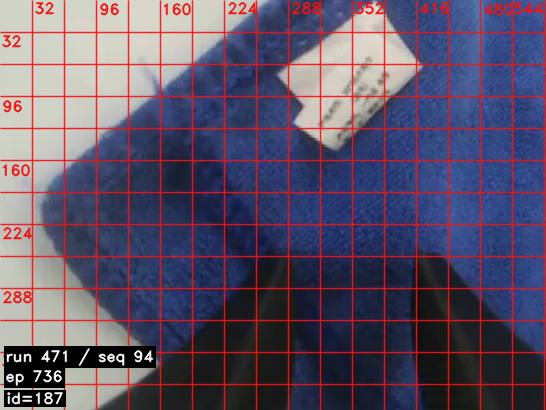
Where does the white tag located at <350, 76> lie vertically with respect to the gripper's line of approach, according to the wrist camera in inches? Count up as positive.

1.7

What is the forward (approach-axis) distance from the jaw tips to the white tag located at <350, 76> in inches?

0.5

